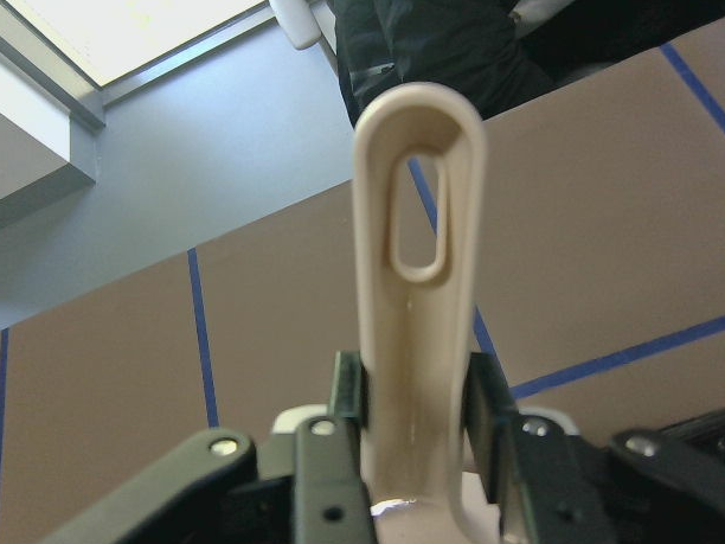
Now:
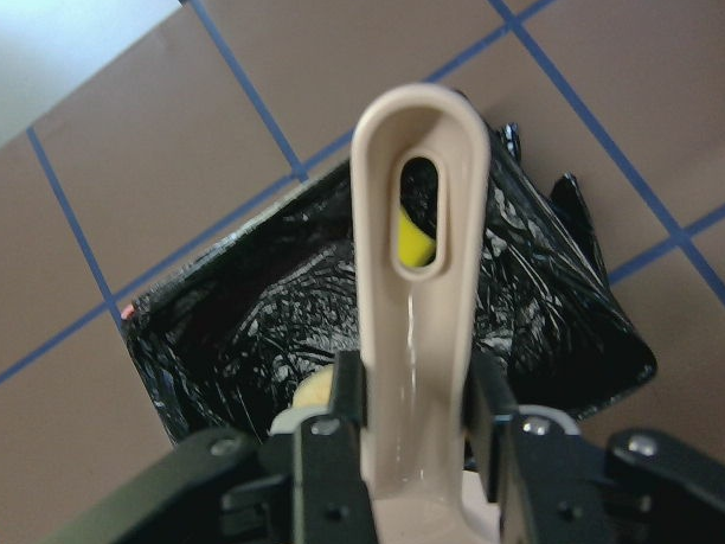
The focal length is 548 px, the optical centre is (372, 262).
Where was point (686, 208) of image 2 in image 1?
out of view
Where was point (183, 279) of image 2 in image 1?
hidden
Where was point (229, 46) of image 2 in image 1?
hidden
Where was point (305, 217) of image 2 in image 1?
hidden
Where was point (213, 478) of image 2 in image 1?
on the gripper
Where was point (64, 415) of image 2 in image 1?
out of view
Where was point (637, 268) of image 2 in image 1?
out of view
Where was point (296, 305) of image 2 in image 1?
out of view
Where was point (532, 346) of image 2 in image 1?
out of view
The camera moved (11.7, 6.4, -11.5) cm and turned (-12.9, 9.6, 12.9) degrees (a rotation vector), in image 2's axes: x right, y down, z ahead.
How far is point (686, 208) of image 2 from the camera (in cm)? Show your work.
Match in image 1: out of view, so can't triangulate
Estimated depth ~ 43.4 cm
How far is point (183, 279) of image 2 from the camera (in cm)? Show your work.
Match in image 1: hidden, so can't triangulate
Estimated depth ~ 42.4 cm
